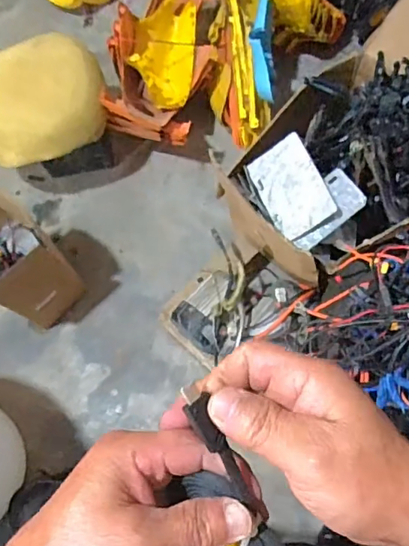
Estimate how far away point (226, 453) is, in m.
0.256
